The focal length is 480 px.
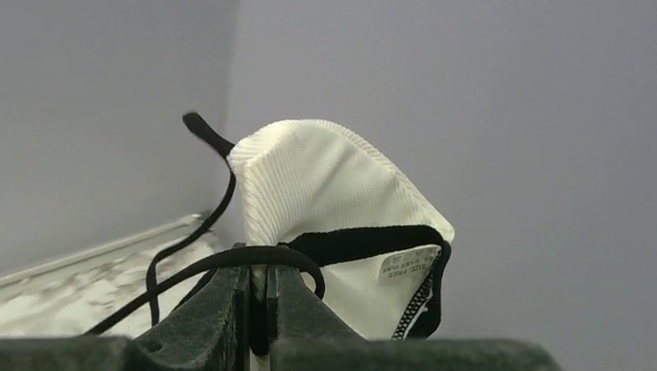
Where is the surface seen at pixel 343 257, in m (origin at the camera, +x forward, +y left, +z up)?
(0.170, -0.005, -0.026)

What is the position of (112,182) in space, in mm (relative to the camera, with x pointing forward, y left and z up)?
(622, 292, 4)

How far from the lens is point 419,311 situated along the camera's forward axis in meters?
0.197

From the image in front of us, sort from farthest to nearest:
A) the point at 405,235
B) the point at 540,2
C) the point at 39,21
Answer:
1. the point at 39,21
2. the point at 540,2
3. the point at 405,235

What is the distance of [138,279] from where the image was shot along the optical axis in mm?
633

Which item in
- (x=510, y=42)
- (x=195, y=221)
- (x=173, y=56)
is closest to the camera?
(x=510, y=42)

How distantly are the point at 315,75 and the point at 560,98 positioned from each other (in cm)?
25.1

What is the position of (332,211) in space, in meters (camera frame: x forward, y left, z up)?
(0.164, -0.001, -0.009)

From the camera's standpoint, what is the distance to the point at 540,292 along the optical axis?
38.5cm

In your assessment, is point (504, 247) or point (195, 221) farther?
point (195, 221)

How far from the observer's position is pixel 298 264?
0.131 meters

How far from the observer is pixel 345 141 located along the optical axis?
166 mm

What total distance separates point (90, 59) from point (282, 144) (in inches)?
17.85

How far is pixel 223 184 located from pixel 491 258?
47.3cm

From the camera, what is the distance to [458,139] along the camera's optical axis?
407 millimetres

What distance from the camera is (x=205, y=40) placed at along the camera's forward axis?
0.588 m

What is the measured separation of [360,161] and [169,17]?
1.494 ft

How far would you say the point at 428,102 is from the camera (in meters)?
0.418

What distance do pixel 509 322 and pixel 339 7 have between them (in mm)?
324

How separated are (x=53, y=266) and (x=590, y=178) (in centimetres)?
62.4

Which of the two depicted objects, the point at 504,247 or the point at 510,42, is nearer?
the point at 510,42

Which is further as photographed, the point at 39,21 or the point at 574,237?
the point at 39,21

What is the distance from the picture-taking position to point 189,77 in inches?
23.82
